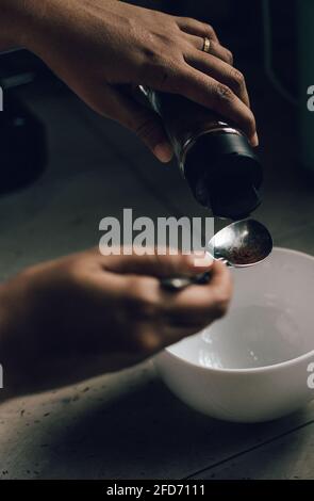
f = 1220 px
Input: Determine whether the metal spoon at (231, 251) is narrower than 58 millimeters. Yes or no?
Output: yes
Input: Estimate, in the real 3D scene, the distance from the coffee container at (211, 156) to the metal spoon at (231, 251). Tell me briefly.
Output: The distance is about 99 millimeters.
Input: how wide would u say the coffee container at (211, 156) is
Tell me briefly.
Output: Roughly 44 millimeters.
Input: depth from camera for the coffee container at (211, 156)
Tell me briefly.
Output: That's 736 millimeters.
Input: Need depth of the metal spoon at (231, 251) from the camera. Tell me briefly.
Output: Around 815 millimeters.
